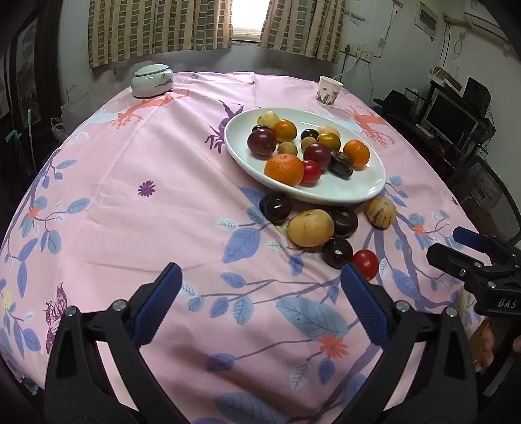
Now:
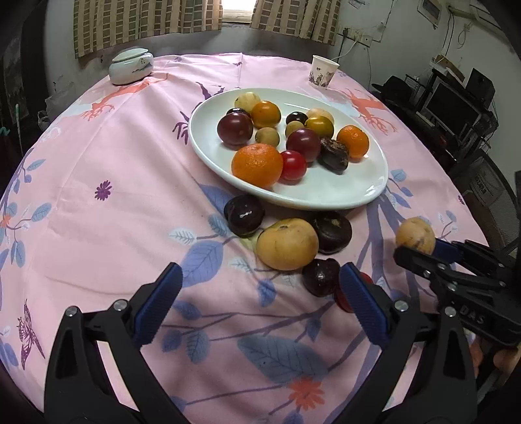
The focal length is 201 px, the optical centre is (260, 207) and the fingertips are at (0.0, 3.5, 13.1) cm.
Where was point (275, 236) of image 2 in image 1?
[303, 219]
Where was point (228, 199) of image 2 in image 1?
[261, 196]
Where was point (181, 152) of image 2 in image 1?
[216, 159]
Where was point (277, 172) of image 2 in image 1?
[300, 175]
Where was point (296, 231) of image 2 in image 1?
[318, 215]
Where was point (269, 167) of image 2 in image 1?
[295, 171]
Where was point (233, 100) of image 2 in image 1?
[256, 118]
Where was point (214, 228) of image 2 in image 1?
[252, 218]
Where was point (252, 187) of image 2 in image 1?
[283, 185]
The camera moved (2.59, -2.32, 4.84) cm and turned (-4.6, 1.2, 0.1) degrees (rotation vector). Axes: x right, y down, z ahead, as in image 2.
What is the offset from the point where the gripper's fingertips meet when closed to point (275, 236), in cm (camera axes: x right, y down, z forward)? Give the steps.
Same point in image 1: (303, 219)
Lens distortion: small
Corrected for the turn = (303, 219) rotated by (4.6, -1.2, -0.1) degrees = (299, 203)
Shift in y = 203 - 236 = -33 px
Pixels from centre = 203 - 207 = -4 px
Depth = (focal length * move down - pixels from centre * move ahead) / shift = (201 * (-2.32) - (-4) * 4.84) / (-33) = (-466.32 - (-19.36)) / (-33) = -446.96 / (-33) = 13.5 cm
Right of the camera = (x - centre x) * depth / focal length = (275 - 260) * 13.5 / 201 = 1.0 cm
Down from the camera = (y - centre y) * depth / focal length = (236 - 207) * 13.5 / 201 = 1.9 cm
Offset = (right, down, depth) - fingertips = (1.0, 1.9, 13.5) - (0.0, 3.5, 13.1) = (1.0, -1.6, 0.4) cm
Would the fingertips close on that exact spot? maybe
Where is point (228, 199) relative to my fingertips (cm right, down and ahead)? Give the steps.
Same point in image 1: (261, 196)
Lens distortion: small
Corrected for the turn = (261, 196) rotated by (4.6, -1.2, -0.1) degrees = (257, 180)
Shift in x = 257 - 228 = 29 px
Pixels from centre = 257 - 260 = -3 px
Depth = (focal length * move right - pixels from centre * move ahead) / shift = (201 * 2.59 - (-3) * 4.84) / 29 = (520.59 - (-14.52)) / 29 = 535.11 / 29 = 18.5 cm
Right of the camera = (x - centre x) * depth / focal length = (228 - 260) * 18.5 / 201 = -2.9 cm
Down from the camera = (y - centre y) * depth / focal length = (199 - 207) * 18.5 / 201 = -0.7 cm
Offset = (right, down, depth) - fingertips = (-2.9, -0.7, 18.5) - (0.0, 3.5, 13.1) = (-2.9, -4.2, 5.4) cm
Would the fingertips close on that exact spot? no
